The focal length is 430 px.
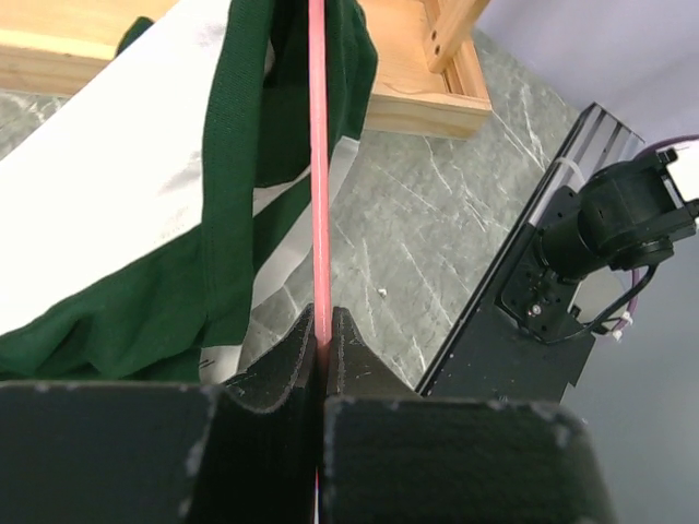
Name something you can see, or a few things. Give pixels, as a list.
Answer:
- t-shirt [120,186]
- hanger [319,164]

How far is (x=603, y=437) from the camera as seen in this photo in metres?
0.40

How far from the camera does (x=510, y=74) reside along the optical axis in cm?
58.0

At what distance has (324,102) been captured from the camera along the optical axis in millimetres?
116

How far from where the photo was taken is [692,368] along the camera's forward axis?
1.549 feet

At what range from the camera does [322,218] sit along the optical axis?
11.5 centimetres

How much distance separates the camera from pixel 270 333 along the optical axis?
347mm

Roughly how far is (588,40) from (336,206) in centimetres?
43.7

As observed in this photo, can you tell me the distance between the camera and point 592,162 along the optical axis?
559mm

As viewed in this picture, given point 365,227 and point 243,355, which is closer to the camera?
point 243,355

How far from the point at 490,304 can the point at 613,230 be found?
0.12m

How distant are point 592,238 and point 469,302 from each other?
12.5 cm

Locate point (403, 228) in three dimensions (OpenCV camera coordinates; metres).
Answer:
(0.055, -0.036, 0.427)

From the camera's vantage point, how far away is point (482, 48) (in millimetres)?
582

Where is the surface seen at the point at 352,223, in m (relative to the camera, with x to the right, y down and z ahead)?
(0.004, -0.040, 0.411)

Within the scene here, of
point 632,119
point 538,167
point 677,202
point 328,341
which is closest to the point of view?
point 328,341

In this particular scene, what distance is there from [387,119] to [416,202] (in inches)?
3.69

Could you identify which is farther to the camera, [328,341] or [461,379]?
[461,379]
